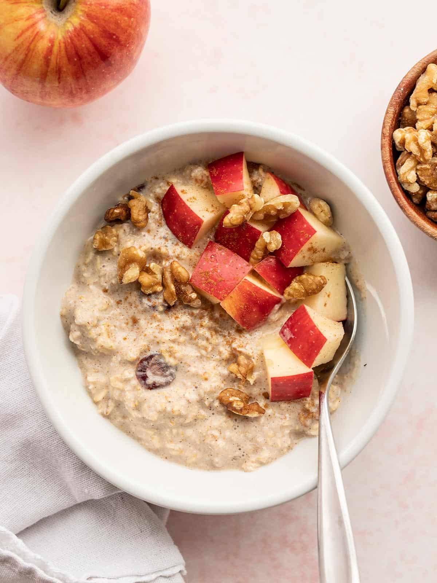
Input: How far is the diced apple piece at pixel (306, 239) to the chopped walnut at pixel (278, 207)? I need it in cm. Round it. Don't use digits.
Output: two centimetres
Input: Work out how far the diced apple piece at pixel (306, 239) is from the camera's viewpoint. I need it in cm. Round it. Don't use digits.
Output: forty-three centimetres
Input: What's the range from the camera to the chopped walnut at pixel (278, 207)? I need it in cm. Round it. Don't use digits.
Output: forty-three centimetres
Input: Quick check: how far is the white ceramic bowl at pixel (370, 341) from the bowl of oatmeal at pixel (213, 315)? I need it in cm. Round it. Don't use digits.
Output: seven centimetres
Input: How much distance lies between pixel (363, 306) and the bowl rim at pixel (237, 130), point to point? I need it in cm. Round it. Don't use digits.
Output: ten centimetres
